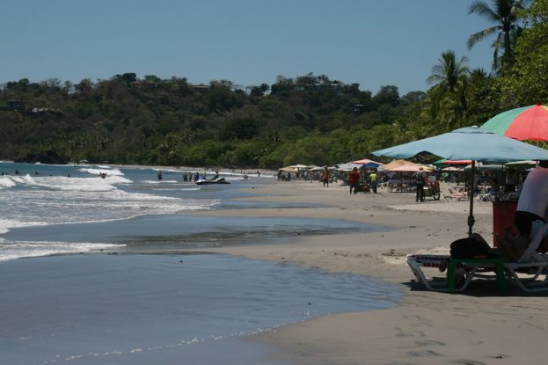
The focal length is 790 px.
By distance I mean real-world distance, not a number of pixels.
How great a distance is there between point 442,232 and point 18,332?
42.2 feet

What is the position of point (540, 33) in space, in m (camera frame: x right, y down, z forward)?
(8.38, -4.68, 24.97)

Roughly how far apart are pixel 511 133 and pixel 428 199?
2794 centimetres

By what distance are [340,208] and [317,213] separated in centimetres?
345

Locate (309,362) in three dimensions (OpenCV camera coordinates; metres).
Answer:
(0.29, 1.47, 6.48)

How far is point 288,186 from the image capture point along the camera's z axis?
219ft

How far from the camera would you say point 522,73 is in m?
24.2

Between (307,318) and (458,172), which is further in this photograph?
(458,172)

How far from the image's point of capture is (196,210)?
30781mm

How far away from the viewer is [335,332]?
7570 millimetres

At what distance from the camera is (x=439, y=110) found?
6412 cm

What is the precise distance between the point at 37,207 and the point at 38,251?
1817cm

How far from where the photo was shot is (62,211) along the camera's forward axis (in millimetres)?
29859

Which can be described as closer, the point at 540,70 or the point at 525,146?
the point at 525,146

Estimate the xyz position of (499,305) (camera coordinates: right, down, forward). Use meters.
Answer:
(2.52, 1.38, 8.90)

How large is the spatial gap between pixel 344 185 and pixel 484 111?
58.3ft

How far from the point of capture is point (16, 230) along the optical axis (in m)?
20.6

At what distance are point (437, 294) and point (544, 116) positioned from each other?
11.3ft

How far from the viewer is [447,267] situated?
32.5 ft

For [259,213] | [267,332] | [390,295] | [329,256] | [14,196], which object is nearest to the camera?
[267,332]

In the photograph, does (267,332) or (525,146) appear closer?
(267,332)

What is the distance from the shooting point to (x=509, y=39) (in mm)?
45344

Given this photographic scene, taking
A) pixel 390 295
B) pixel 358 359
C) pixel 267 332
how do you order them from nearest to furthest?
1. pixel 358 359
2. pixel 267 332
3. pixel 390 295
